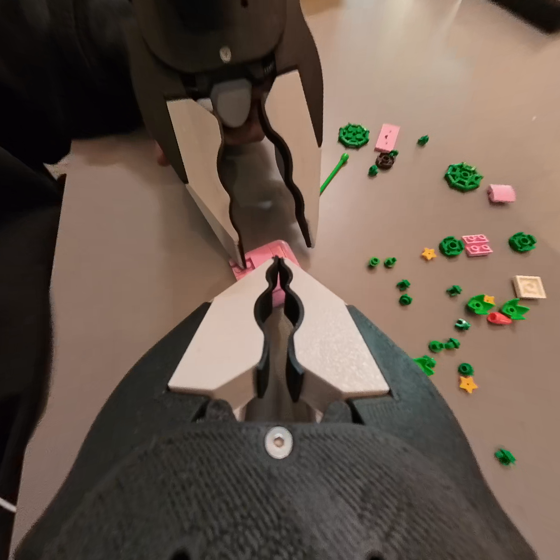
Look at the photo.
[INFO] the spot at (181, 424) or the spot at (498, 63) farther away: The spot at (498, 63)
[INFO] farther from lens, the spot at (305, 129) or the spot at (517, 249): The spot at (517, 249)
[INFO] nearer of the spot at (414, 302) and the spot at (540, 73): The spot at (414, 302)
